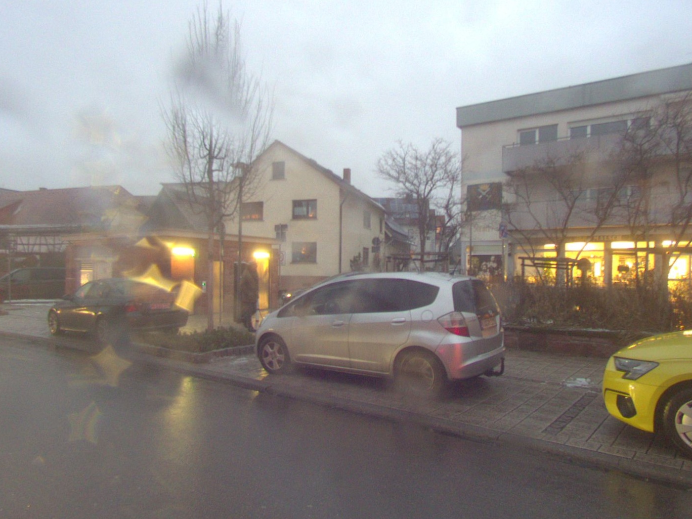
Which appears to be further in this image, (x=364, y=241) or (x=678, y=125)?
(x=364, y=241)

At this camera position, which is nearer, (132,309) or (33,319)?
(132,309)

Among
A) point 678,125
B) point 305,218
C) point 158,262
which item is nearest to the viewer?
point 678,125

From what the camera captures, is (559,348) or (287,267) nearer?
(559,348)

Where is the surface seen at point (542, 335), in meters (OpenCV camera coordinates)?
(3.55, 1.33, 9.04)

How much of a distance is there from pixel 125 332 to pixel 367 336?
20.6 ft

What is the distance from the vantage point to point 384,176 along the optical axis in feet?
40.0

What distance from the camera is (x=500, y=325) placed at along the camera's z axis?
633 cm

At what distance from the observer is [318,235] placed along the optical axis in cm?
3080

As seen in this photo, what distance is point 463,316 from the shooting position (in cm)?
582

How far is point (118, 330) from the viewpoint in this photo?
1021 centimetres

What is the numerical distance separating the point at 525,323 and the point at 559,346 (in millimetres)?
780

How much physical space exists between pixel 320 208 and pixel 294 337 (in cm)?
2405

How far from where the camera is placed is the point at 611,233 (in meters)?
22.1

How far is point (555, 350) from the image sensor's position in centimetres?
881

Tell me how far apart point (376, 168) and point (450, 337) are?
22.3ft

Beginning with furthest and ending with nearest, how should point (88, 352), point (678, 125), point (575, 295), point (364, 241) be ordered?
1. point (364, 241)
2. point (575, 295)
3. point (88, 352)
4. point (678, 125)

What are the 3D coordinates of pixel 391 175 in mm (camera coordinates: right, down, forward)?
(1038, -1885, 11391)

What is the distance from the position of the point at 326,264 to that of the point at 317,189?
4.62 meters

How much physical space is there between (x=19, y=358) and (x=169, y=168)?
452 cm

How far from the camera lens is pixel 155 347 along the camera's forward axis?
30.4ft

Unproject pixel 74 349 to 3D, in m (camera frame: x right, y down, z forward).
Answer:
(-5.85, 1.88, 10.45)

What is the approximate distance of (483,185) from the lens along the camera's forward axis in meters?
26.5
